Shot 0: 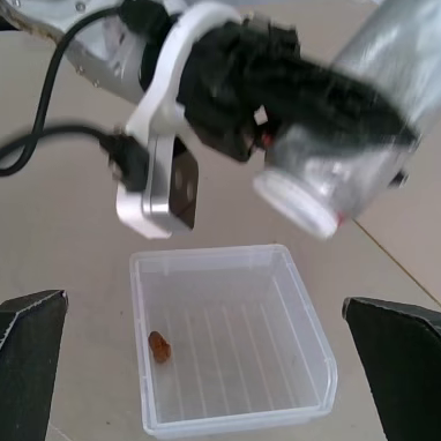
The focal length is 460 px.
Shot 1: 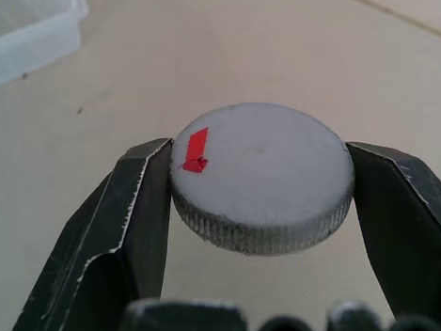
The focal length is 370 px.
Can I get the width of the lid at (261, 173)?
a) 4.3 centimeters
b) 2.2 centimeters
a)
